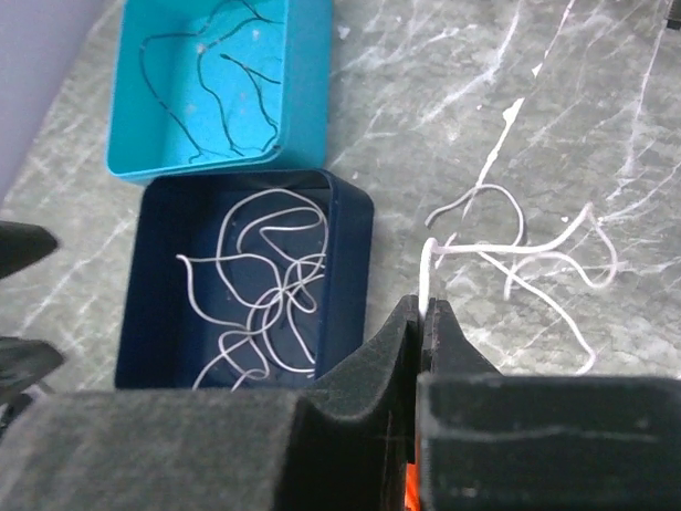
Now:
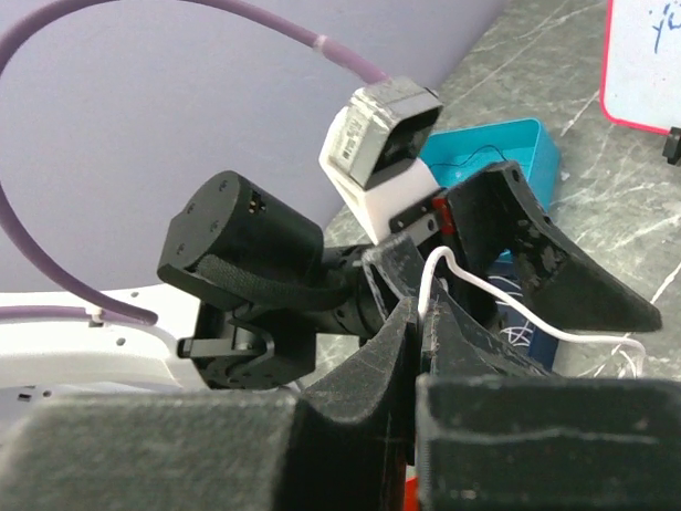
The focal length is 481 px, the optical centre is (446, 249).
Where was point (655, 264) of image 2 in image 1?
[472, 140]
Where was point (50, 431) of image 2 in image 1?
on the gripper
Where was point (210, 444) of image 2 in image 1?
on the gripper
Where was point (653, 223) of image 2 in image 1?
[464, 84]
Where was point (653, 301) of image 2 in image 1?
[477, 189]
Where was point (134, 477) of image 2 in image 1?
on the gripper
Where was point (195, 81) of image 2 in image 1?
out of view
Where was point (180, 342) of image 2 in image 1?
out of view
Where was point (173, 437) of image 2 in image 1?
on the gripper
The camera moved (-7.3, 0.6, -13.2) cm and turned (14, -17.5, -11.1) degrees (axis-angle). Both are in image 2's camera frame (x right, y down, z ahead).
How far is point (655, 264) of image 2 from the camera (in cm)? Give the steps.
Same point in image 1: (472, 140)
Lens distortion: small
Corrected for the turn = (472, 140) rotated by (-14, 17.5, 11.1) degrees = (634, 278)
Parallax in x = 634 - 655 = -21 px
Pixels from centre = 634 - 446 = 188 px
Depth = (focal length * move right - pixels from centre * move ahead) / parallax = (481 * (-7.3) - 188 * (-13.2)) / (-21) = (-3511.3 - (-2481.6)) / (-21) = -1029.7 / (-21) = 49.0 cm
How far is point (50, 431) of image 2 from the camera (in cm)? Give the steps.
Same point in image 1: it moves with the camera, so can't triangulate
Estimated depth ≈ 3.2 cm
